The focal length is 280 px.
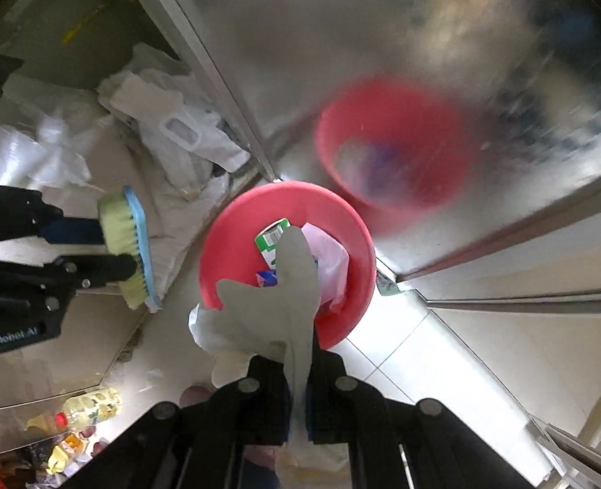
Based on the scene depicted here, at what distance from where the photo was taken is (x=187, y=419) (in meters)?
0.06

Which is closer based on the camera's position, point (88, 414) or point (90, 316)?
point (90, 316)

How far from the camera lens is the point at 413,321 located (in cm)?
48.9

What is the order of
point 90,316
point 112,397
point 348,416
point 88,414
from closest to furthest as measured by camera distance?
1. point 348,416
2. point 90,316
3. point 88,414
4. point 112,397

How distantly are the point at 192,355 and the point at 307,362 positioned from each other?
1.737ft

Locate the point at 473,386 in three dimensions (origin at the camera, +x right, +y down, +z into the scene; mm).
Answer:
(379, 299, 442)

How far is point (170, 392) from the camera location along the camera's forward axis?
0.52 m

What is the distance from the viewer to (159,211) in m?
0.43

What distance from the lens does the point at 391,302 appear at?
50.2cm

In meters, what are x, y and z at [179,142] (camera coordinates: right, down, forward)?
(-0.169, -0.146, 0.338)

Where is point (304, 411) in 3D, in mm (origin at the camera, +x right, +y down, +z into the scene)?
(2, 56, 79)

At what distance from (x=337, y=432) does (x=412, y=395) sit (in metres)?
0.52

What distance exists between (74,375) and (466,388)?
32.65 inches

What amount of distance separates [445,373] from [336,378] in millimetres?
526

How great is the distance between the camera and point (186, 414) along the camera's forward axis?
6.5 centimetres

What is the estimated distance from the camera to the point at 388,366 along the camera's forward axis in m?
0.48

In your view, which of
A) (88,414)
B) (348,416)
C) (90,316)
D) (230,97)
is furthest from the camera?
(88,414)

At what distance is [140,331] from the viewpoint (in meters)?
0.55

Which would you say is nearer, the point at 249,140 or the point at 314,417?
the point at 314,417

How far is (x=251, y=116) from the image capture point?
25.8cm

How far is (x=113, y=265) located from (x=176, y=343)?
1.597ft

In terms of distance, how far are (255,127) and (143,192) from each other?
0.26 m
